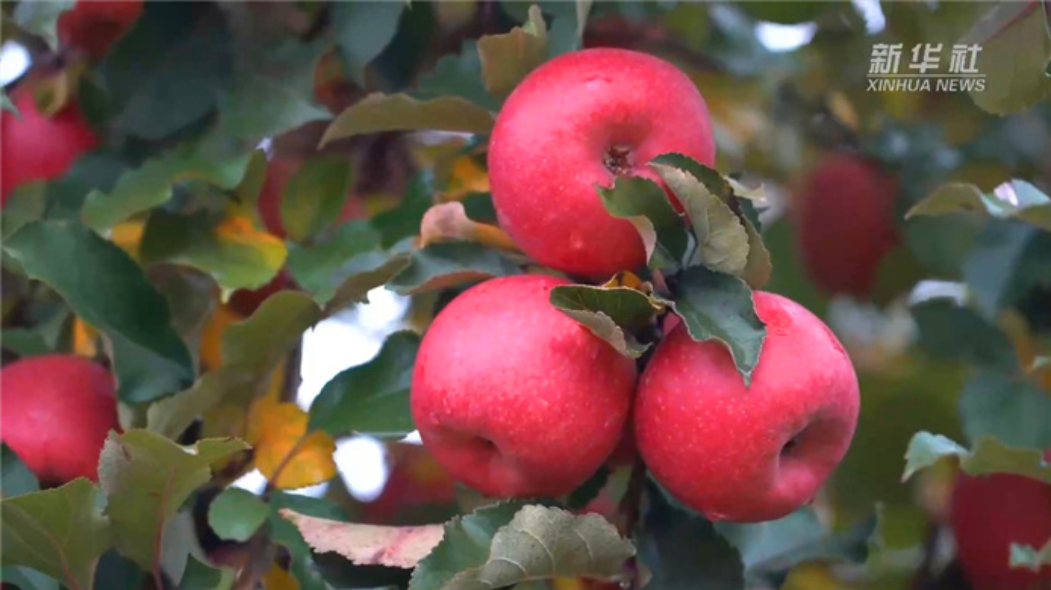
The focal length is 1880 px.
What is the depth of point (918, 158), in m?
1.02
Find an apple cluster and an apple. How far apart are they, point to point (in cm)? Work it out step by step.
Apple cluster: at (576, 380), depth ≈ 63.6 cm
Apple: at (748, 422), depth ≈ 62.5 cm
Gap in the image plane ≈ 5.9 cm
Depth gap = 63.6 - 62.5 = 1.1 cm
Total distance = sqrt(gap in the image plane^2 + depth gap^2) = sqrt(5.9^2 + 1.1^2) = 6.0 cm
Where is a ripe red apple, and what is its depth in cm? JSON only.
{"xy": [589, 152], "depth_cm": 66.0}
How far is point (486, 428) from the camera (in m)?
0.64
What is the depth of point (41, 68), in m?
0.85
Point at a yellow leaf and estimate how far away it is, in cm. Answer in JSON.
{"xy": [288, 445], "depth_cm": 76.1}
